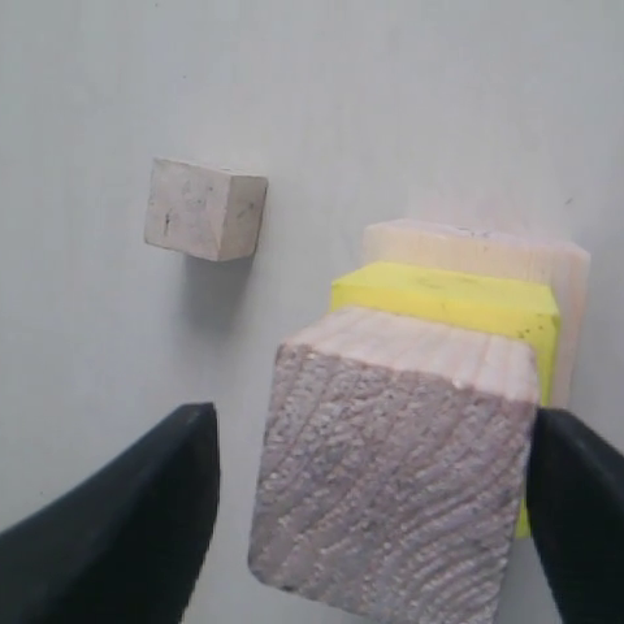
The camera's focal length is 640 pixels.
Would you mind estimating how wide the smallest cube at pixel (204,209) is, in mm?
55 mm.
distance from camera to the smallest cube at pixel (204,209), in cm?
29 cm.
